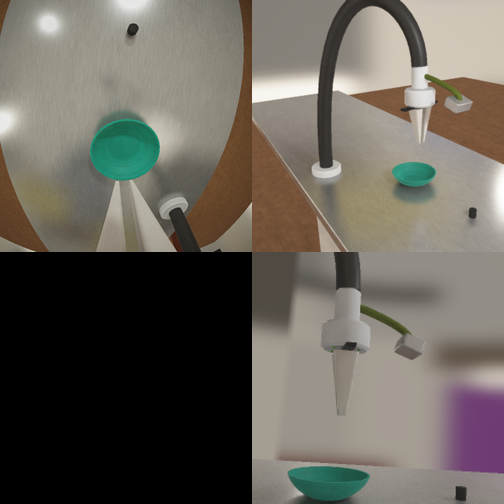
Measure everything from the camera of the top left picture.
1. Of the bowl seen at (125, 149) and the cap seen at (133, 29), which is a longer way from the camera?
bowl
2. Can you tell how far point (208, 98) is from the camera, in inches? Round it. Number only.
10
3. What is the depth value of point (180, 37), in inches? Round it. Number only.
8
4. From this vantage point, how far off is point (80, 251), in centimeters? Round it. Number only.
43
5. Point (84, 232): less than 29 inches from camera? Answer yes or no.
Yes
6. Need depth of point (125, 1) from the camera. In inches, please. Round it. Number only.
7
